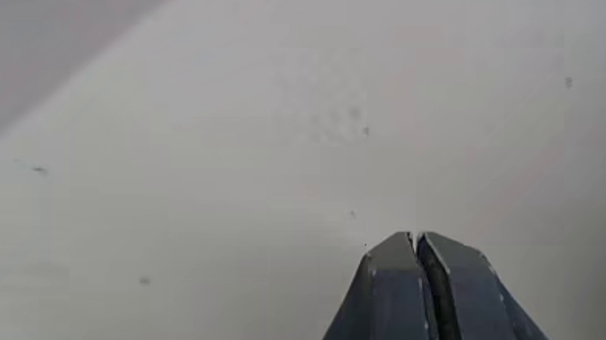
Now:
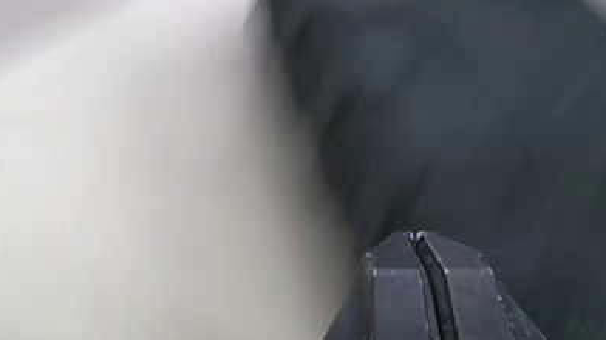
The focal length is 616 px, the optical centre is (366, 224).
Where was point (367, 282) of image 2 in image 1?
on the gripper
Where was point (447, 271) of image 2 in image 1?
on the gripper
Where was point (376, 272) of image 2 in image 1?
on the gripper
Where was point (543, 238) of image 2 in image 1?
out of view
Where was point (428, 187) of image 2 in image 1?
out of view
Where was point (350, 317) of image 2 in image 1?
on the gripper
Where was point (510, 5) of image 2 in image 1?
out of view
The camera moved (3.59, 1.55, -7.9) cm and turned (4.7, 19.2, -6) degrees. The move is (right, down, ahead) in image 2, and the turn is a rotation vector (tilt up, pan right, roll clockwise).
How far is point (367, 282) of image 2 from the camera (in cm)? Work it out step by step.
Match in image 1: it moves with the camera, so can't triangulate
Depth ≈ 7.4 cm
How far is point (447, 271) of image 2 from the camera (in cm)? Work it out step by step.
Match in image 1: it moves with the camera, so can't triangulate
Depth ≈ 7.6 cm
